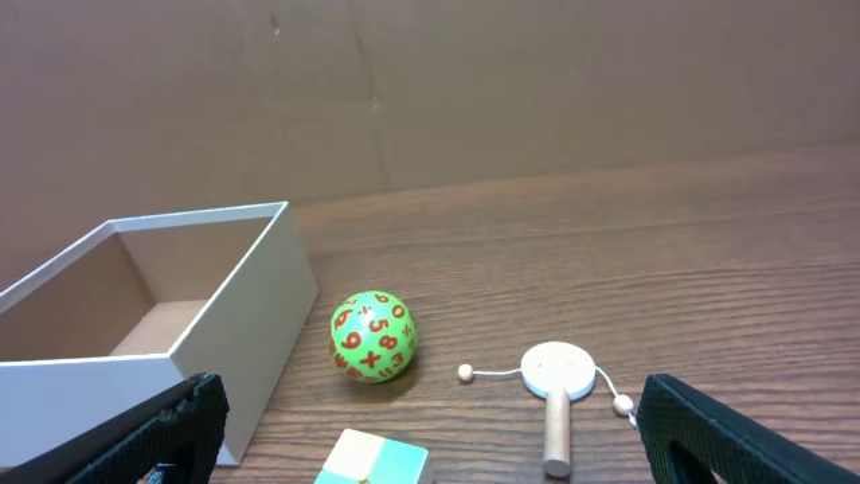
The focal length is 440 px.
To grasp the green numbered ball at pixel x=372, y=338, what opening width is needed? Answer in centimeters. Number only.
6.2

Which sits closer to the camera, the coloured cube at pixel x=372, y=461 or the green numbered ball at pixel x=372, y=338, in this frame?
coloured cube

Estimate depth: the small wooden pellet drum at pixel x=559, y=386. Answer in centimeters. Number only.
28.9

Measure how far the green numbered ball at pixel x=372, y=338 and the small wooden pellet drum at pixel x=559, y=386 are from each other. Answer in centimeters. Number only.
12.9

